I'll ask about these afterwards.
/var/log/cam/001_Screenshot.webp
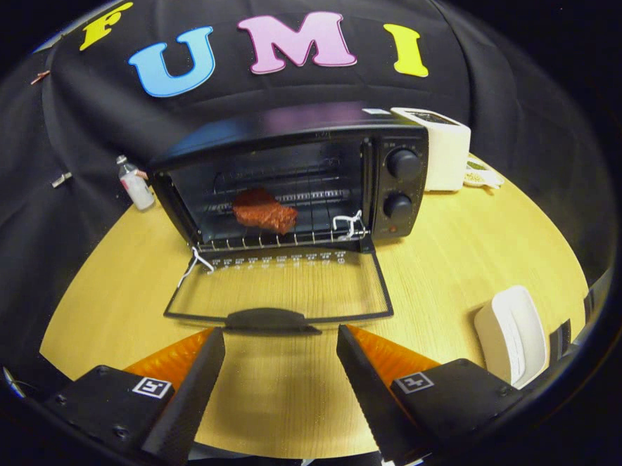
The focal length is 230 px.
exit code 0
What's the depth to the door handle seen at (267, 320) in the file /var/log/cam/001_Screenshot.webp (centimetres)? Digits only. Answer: 22.7
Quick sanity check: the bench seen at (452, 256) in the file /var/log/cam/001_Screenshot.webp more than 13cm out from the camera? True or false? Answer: True.
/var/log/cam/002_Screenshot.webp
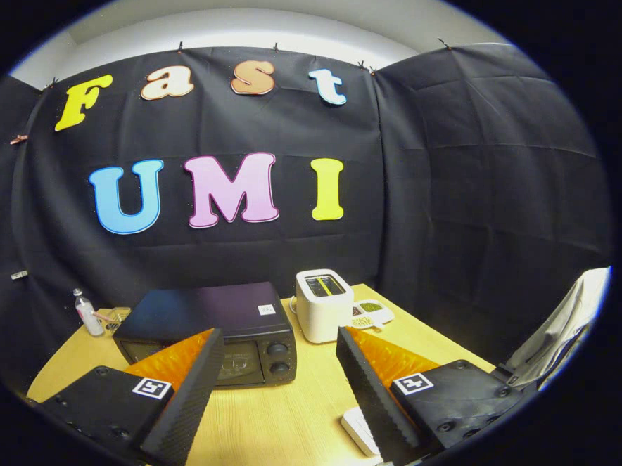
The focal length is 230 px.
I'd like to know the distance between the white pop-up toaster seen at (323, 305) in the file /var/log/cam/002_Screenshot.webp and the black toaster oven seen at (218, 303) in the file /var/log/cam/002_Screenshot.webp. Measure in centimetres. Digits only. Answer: 24.2
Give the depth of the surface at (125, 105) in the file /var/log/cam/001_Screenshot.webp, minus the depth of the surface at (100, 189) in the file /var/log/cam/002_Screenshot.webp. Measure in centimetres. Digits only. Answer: -13.8
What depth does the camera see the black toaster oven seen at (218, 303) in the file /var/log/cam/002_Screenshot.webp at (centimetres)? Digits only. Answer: 42.0
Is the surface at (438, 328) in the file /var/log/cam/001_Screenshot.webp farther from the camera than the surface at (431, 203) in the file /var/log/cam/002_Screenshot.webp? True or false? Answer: False.
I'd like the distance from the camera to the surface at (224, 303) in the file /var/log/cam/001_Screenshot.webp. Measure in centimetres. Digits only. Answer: 26.7
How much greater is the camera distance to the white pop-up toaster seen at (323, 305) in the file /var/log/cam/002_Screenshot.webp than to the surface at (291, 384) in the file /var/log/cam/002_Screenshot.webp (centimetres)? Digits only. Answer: 15.7
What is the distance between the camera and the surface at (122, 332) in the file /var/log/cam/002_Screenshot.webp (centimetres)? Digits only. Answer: 26.5
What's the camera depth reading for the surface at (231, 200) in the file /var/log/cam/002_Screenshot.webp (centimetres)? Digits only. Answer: 88.0
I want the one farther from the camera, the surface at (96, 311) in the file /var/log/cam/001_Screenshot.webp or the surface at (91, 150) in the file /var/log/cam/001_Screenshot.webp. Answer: surface at (91, 150) in the file /var/log/cam/001_Screenshot.webp
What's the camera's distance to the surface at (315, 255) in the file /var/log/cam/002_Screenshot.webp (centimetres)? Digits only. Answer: 105.2
